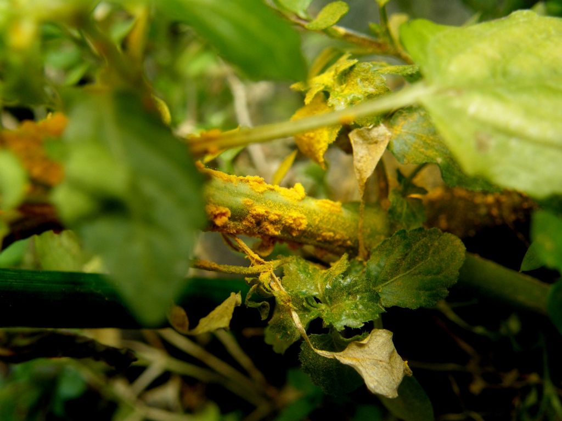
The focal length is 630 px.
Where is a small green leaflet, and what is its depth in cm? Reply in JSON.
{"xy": [130, 197], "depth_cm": 7.7}
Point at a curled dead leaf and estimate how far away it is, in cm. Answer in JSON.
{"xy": [374, 363], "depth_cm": 10.6}
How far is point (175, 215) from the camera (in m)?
0.077
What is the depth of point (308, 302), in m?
0.114
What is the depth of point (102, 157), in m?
0.077
